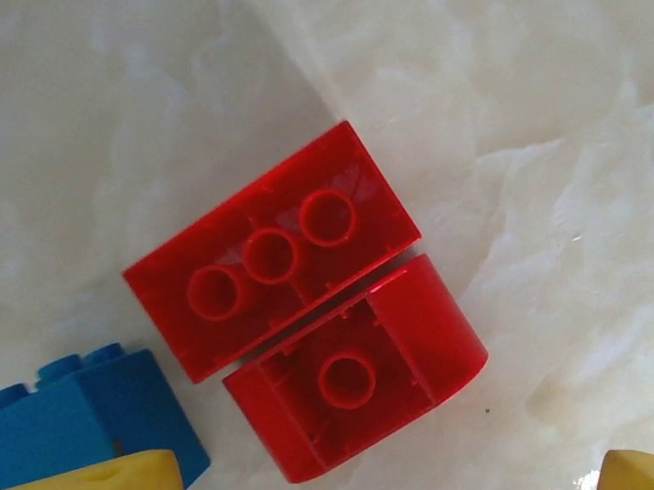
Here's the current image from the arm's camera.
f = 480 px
- Tapping the red lego near (376, 363) on its left side as the camera sees it: will that move the red lego near (376, 363) away from the blue lego near (101, 405)?
- Yes.
- Starting at the blue lego near (101, 405) in the picture, which direction, right or left, leads horizontally to the red lego near (376, 363)?
- Right.
